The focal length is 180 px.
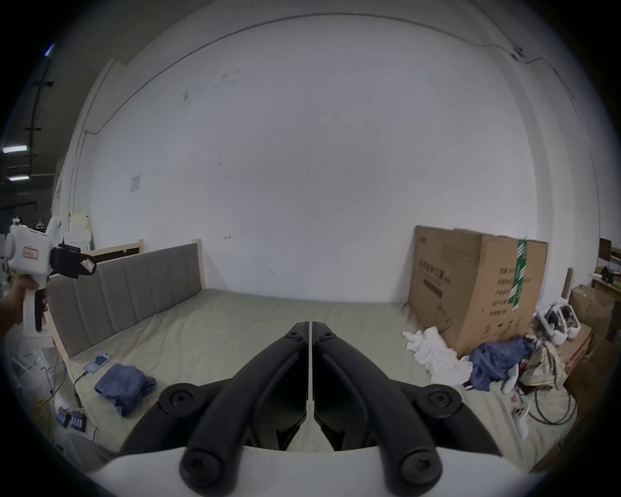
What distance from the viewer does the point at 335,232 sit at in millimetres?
1113

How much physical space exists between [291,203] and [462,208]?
1.163 meters

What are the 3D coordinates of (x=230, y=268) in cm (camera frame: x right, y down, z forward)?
(-58.3, 14.3, 126.4)

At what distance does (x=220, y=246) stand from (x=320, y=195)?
2.651ft

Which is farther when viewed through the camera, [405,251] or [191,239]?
[191,239]

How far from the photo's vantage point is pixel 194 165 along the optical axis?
1.196 metres

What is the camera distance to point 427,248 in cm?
86.0

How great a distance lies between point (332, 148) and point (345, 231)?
52.9 cm

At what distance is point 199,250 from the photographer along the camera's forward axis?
1.262 m

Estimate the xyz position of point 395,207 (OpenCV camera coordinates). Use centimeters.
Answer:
(52.2, -25.4, 103.0)

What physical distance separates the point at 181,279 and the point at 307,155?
3.840ft

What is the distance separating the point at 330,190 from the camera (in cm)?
107.9

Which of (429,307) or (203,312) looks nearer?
(429,307)

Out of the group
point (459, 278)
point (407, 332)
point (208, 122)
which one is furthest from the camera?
point (208, 122)

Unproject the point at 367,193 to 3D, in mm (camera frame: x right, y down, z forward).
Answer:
(344, -334, 1047)

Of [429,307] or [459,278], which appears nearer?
[459,278]

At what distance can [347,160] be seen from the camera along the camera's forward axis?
3.387 ft

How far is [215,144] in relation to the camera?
1144mm

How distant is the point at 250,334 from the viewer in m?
0.756

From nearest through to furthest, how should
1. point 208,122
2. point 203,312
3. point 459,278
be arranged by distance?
point 459,278 → point 203,312 → point 208,122

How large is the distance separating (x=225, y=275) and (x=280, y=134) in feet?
3.544

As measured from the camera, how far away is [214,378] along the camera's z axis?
1.511 ft

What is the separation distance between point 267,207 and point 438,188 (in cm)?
112.6
